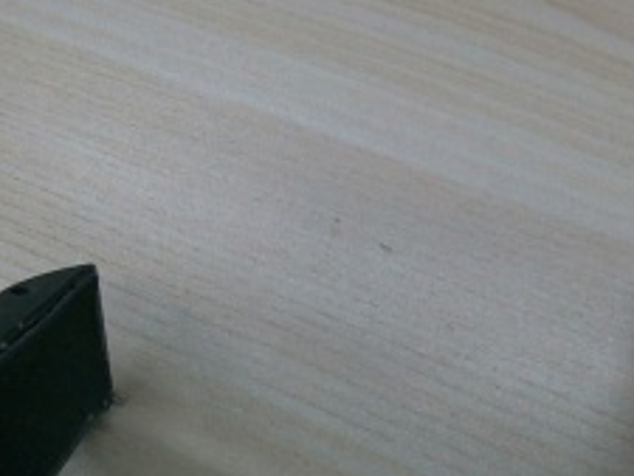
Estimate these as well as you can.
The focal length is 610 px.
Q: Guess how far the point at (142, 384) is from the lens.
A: About 0.101 m
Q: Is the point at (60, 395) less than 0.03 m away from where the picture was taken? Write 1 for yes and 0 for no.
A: 0
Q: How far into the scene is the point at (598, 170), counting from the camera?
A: About 0.117 m
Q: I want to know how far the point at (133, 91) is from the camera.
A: About 0.130 m
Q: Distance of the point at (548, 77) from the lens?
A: About 0.128 m
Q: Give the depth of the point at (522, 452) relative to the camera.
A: About 0.093 m
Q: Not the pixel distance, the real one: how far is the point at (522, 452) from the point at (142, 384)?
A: About 0.062 m
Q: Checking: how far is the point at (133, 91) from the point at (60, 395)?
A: About 0.075 m
